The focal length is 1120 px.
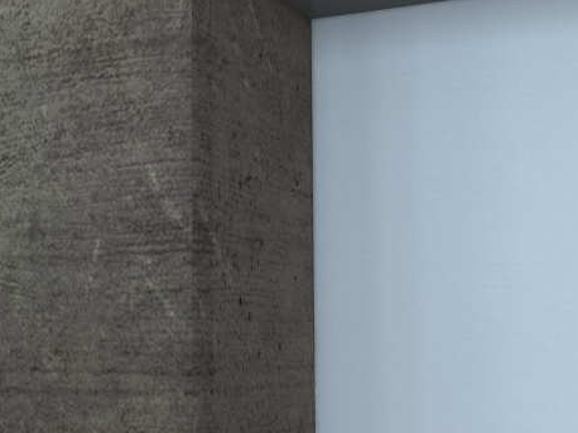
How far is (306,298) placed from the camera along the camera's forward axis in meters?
1.74

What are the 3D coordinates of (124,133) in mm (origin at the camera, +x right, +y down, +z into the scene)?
(-216, -109, 1468)

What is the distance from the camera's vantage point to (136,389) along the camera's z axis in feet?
4.66

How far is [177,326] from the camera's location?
141 centimetres

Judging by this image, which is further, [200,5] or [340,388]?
[340,388]

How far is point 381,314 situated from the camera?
1.73m

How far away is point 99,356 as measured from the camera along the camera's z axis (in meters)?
1.45

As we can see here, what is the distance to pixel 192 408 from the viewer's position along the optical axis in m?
1.39

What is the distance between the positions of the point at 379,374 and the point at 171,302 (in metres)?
0.44

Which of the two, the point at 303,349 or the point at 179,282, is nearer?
the point at 179,282

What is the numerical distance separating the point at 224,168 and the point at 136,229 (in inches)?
5.8

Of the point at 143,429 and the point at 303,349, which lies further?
the point at 303,349

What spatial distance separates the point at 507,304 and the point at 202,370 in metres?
0.50

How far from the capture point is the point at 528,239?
165 cm

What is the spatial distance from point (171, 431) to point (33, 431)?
210mm

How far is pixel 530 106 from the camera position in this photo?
5.48ft

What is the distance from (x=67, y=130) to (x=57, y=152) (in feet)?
0.11

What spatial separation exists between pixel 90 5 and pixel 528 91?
0.65 m

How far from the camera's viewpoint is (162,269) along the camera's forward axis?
4.68 ft

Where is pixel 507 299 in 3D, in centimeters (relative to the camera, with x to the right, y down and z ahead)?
(32, 12, 165)

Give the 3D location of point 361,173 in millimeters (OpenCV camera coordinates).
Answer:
(114, -67, 1765)
